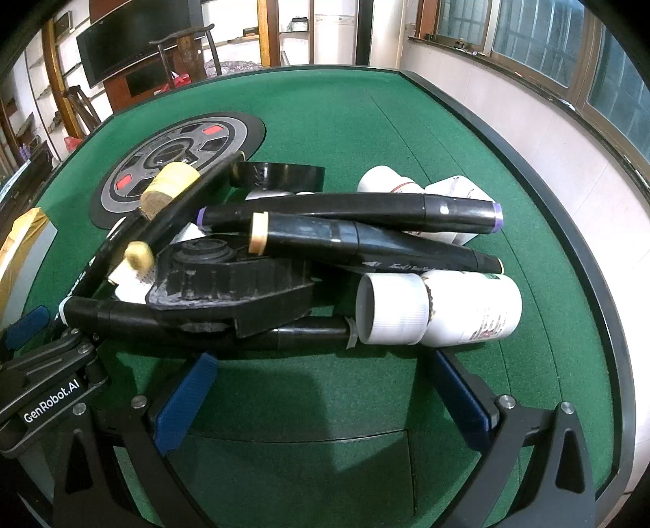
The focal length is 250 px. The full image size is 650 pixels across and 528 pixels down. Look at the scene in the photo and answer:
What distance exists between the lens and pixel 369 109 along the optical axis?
28.5cm

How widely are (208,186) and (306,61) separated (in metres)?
2.223

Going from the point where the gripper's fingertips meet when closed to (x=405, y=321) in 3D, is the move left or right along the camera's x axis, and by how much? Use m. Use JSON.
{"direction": "right", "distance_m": 0.030}

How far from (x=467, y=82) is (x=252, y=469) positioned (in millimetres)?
1622

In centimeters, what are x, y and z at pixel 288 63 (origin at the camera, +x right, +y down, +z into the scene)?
(-28.9, -177.6, 152.8)

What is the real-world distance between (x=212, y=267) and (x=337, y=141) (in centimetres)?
20.5

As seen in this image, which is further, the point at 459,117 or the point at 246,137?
the point at 459,117

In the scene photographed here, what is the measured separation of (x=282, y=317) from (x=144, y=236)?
0.080 m

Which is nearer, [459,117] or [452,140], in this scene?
[452,140]

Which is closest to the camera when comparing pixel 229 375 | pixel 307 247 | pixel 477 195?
pixel 307 247

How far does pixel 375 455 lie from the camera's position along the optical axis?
89mm

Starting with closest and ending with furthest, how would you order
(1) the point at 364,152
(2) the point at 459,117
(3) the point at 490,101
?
(1) the point at 364,152 < (2) the point at 459,117 < (3) the point at 490,101

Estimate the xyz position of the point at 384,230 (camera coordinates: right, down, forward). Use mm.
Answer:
(24, -17, 95)

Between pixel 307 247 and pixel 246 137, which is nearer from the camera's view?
pixel 307 247

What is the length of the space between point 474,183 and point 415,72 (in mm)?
1867

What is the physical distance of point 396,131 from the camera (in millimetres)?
246

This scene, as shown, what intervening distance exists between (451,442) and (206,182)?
198 millimetres

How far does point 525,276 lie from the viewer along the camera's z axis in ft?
0.461

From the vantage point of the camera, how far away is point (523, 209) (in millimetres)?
182

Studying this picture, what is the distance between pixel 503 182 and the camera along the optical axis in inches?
8.01

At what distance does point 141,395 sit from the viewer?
6.5cm

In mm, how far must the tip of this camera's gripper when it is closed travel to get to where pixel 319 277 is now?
36

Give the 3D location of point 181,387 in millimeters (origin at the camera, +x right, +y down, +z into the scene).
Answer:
(-53, 42, 75)

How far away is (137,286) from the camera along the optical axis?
99 millimetres

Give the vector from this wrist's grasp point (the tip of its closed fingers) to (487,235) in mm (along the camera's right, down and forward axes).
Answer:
(125, -66, 31)

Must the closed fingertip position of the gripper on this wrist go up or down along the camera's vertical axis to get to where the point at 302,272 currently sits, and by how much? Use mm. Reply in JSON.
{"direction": "up", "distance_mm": 37}

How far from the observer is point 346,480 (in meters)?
0.083
